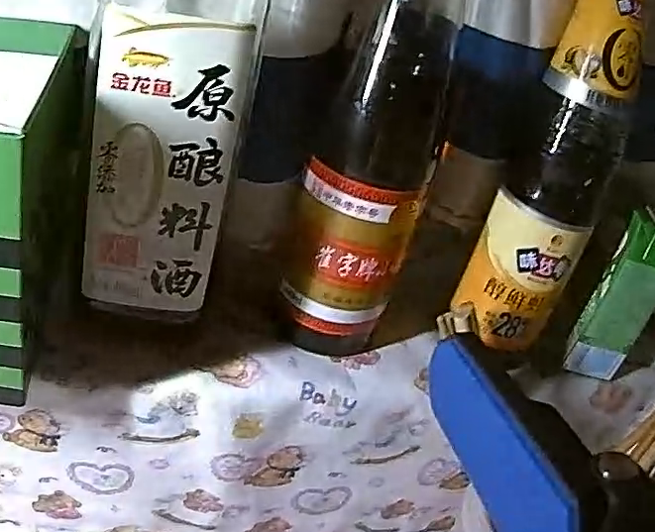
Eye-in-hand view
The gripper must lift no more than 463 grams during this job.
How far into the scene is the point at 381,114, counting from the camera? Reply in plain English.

The camera depth at the point at 381,114 is 10.1 inches.

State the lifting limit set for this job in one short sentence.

The lifting limit is 463 grams.

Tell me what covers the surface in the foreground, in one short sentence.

It is covered by a pale cloth printed with cartoon bears and hearts.

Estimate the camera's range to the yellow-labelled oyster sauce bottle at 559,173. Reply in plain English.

The camera depth at the yellow-labelled oyster sauce bottle at 559,173 is 11.3 inches.

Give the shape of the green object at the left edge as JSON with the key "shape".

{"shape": "rectangular box"}

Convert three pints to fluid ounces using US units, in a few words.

48 US fluid ounces

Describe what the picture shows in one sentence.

Three labelled bottles stand between green boxes, with a printed cloth in front of them and a blue and black object at the lower right.

